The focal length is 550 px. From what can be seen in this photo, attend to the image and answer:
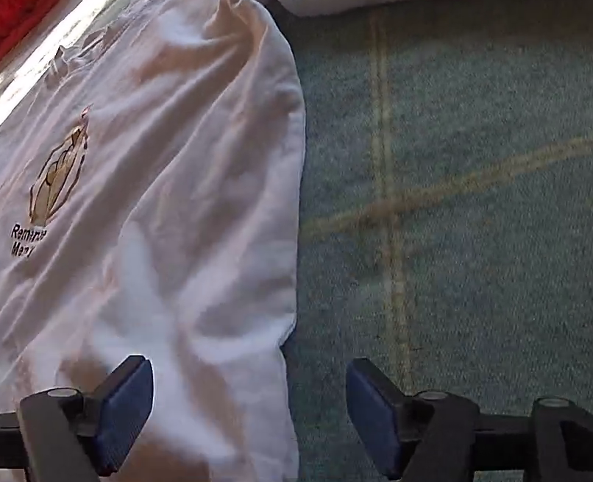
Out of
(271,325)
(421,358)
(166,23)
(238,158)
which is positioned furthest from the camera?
(166,23)

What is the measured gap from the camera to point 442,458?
75 mm

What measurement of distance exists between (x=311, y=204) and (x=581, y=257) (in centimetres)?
10.7

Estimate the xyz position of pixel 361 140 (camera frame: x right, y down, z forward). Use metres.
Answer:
(0.026, -0.040, 0.216)

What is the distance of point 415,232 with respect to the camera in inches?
7.32

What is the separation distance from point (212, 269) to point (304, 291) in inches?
1.48

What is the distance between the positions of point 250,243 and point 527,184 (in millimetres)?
106

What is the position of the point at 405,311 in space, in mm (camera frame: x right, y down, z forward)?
(36, 23, 177)

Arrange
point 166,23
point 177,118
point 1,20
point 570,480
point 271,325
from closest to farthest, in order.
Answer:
point 570,480, point 271,325, point 177,118, point 166,23, point 1,20

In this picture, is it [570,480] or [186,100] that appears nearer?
[570,480]

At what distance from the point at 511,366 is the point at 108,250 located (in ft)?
0.756

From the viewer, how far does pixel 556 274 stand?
0.150 meters

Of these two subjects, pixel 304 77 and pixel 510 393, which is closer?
pixel 510 393

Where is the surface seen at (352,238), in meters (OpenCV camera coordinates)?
(0.020, -0.001, 0.201)

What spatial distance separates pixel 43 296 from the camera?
1.075 feet

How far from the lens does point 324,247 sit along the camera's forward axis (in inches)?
8.11

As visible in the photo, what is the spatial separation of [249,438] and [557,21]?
0.185 metres

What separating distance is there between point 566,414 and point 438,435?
0.024 meters

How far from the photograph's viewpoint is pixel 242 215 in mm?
232

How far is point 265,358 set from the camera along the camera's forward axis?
7.34 inches

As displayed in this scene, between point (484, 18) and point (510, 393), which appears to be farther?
point (484, 18)

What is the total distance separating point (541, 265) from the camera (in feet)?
0.504

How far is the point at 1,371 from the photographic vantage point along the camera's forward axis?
320mm
